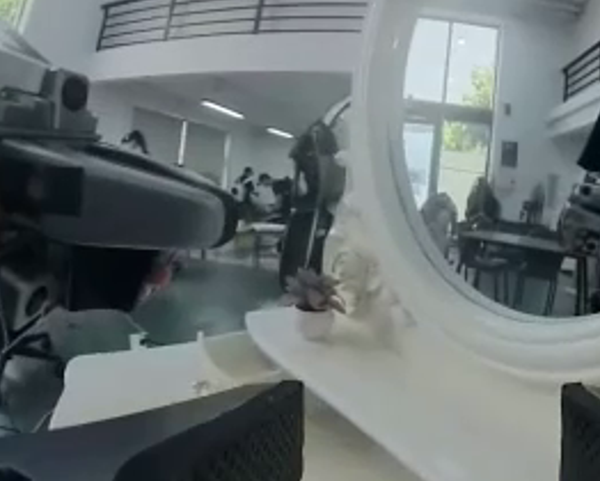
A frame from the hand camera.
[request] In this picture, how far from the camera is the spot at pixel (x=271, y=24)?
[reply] 344.6 cm.
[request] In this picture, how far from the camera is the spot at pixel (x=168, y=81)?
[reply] 415.2 cm.
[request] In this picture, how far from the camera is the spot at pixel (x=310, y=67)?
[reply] 331.6 cm.
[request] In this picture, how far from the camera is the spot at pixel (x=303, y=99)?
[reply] 405.8 cm.
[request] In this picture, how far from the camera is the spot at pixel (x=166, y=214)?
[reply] 14.5 cm.
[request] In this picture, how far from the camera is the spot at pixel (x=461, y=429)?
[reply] 28.6 cm.
